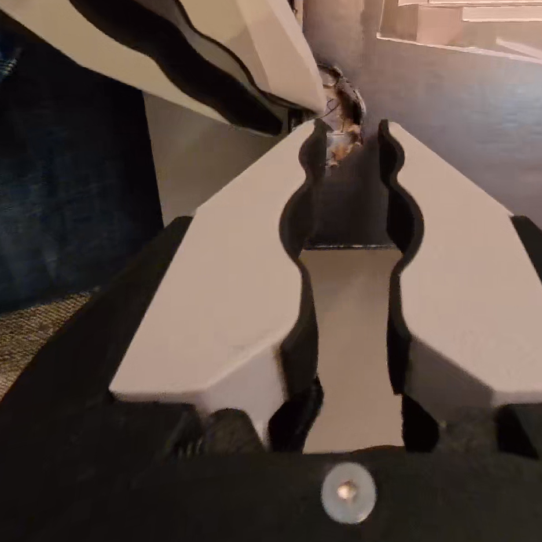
Tell me the distance between the camera and point (361, 527). Answer in mm. Number only. 53
Point (186, 211) — depth, in mm? Number only. 227
Point (186, 211) from point (256, 537), distance, in mm? Number only. 186
Estimate depth: point (244, 224). Answer in mm. Number only. 94
What's the camera's distance to point (266, 531), in mm? Number only. 54
Please estimate how far point (361, 527) lies from point (244, 224). Answer in mm. Number only. 56
How far apart, point to point, are point (266, 531) and point (226, 139), in mm? Number only. 189
How far off is point (226, 139) from whoever took this picture, in mm? Number only. 220
